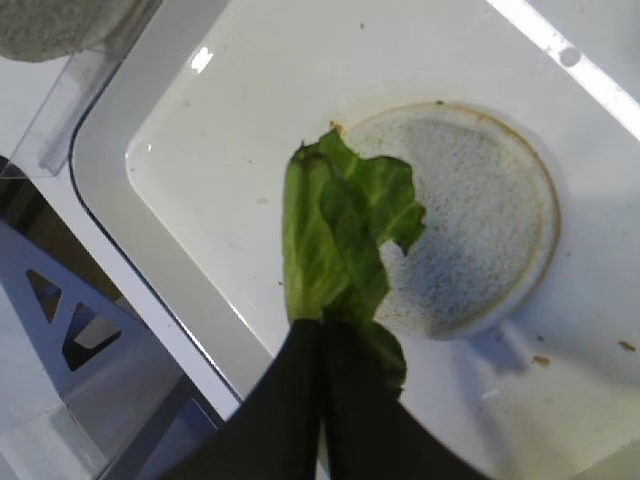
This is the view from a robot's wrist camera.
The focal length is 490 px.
For the spot at pixel column 104, row 377 and the spot at pixel column 560, row 295, which is farther from the camera?
The spot at pixel column 104, row 377 sits farther back.
For the spot at pixel column 520, row 272 and the spot at pixel column 315, row 72, which is farther from the camera?
The spot at pixel column 315, row 72 sits farther back.
For the spot at pixel column 237, row 156 and the spot at pixel column 549, row 48, which is farther from the camera?
The spot at pixel column 237, row 156 sits farther back.
